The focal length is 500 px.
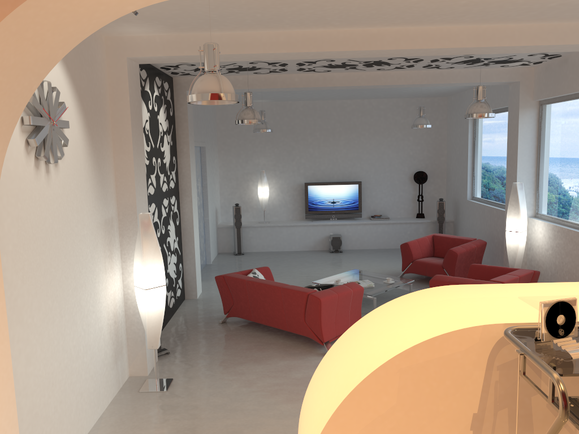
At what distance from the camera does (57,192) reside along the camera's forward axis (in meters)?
3.84

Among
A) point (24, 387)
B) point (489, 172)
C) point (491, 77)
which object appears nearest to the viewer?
point (24, 387)

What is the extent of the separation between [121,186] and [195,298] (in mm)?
3454

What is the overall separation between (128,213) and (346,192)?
7477mm

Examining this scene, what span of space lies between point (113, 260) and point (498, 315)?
4.05 metres

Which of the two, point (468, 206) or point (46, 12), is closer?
point (46, 12)

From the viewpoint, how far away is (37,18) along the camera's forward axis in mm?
1741

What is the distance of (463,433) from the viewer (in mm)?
1792

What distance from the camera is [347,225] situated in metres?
11.7

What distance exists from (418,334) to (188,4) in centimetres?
322

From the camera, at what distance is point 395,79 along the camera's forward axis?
25.1 feet

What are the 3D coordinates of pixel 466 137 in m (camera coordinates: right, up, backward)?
(3.76, 1.68, -10.63)

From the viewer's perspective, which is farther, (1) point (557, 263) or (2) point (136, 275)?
(1) point (557, 263)

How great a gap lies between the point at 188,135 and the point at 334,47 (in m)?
3.55

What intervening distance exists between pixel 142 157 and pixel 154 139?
128 cm

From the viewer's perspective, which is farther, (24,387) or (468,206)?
(468,206)

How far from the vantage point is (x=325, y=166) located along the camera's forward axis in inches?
477

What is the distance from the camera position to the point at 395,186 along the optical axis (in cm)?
1217

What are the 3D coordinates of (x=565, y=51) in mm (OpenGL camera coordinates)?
(2874, 1730, -5227)

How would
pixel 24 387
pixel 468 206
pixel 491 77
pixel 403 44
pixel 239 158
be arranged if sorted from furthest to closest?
pixel 239 158 > pixel 468 206 > pixel 491 77 > pixel 403 44 > pixel 24 387

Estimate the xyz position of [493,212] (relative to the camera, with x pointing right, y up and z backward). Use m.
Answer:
(3.79, 0.09, -9.31)

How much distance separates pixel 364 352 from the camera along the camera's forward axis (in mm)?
1932

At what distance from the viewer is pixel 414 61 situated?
22.4 feet
